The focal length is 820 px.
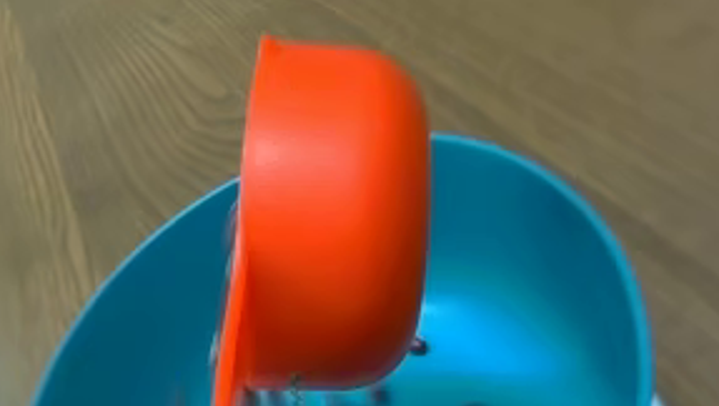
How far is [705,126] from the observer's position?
354 millimetres

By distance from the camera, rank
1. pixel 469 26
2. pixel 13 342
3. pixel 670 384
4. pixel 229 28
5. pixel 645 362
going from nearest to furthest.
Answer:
pixel 645 362 < pixel 670 384 < pixel 13 342 < pixel 469 26 < pixel 229 28

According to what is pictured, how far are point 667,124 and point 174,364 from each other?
0.753ft

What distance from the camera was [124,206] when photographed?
469mm

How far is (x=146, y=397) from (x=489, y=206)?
124 millimetres

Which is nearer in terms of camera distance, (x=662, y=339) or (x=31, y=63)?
(x=662, y=339)

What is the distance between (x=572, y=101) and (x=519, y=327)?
0.562 ft

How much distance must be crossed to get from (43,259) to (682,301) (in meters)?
0.339

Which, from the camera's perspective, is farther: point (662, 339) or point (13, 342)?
point (13, 342)

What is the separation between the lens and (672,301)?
0.991 feet

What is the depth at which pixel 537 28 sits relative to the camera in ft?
1.448

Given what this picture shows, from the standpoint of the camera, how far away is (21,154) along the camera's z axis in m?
0.568

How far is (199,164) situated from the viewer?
47.1 centimetres

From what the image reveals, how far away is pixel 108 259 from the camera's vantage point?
1.438ft

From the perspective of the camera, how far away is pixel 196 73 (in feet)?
1.804

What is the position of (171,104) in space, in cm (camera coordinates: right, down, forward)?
(-12.7, -6.6, 53.3)

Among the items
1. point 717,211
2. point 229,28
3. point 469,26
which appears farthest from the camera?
point 229,28

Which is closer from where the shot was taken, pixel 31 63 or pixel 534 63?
pixel 534 63

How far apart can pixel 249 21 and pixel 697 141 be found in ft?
1.078

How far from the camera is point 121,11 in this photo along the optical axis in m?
0.680

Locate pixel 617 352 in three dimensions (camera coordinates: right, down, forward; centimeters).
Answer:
(5.7, 3.3, 19.3)

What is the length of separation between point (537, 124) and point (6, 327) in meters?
0.299

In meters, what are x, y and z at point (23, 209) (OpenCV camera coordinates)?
(-0.221, 0.004, 0.511)
